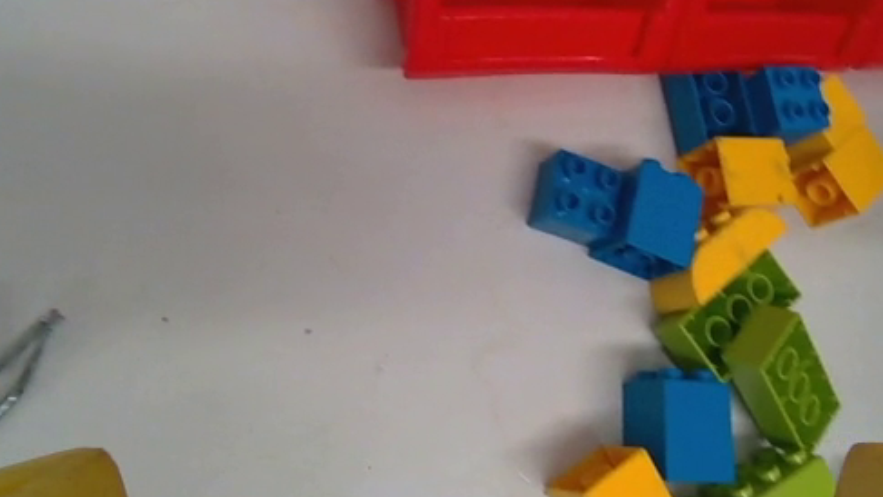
- Keeping the camera still, which direction would the blue lego at (677, 414) have to move to be centred left-to-right in the image? Answer left or right.
Options: left | right
- left
- The gripper's maximum opening is 9 cm. Is the blue lego at (677, 414) too wide to go between the fingers?
Options: Yes | No
- No
- Toward the blue brick at (706, 102) in the image: is the blue lego at (677, 414) moved up or down?
Options: up | down
- up
